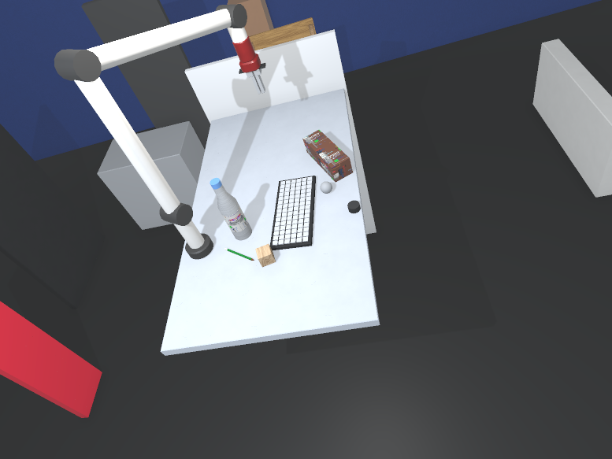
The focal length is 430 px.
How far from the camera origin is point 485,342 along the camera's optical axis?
75.84 inches

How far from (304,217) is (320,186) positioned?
123 mm

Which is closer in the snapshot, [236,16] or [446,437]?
[236,16]

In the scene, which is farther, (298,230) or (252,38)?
(252,38)

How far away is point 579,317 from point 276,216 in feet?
4.724

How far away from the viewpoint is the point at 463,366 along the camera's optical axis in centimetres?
188.4

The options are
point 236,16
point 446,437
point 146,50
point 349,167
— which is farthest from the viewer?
point 446,437

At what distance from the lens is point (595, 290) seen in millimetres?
1957

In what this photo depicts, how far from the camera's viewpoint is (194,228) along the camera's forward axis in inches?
52.12

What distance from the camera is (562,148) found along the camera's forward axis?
2550mm

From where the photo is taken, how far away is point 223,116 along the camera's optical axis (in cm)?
190.6

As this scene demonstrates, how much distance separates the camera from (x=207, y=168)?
1692mm

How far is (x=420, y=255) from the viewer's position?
2315 millimetres

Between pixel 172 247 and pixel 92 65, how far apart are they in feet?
6.604

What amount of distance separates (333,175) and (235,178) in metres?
0.394

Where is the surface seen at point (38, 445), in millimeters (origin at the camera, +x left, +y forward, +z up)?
(1330, 2150, -1072)

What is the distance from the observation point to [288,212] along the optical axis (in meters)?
1.387

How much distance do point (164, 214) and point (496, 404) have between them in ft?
4.856

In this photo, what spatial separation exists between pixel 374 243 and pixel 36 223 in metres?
1.945

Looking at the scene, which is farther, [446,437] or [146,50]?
[446,437]

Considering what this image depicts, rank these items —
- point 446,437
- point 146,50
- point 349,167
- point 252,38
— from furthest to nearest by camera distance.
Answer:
point 252,38 > point 446,437 > point 349,167 > point 146,50

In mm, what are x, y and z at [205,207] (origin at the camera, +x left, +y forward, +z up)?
(358, 1538, 78)

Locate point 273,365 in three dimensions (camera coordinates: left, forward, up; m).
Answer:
(0.157, 2.111, -0.662)
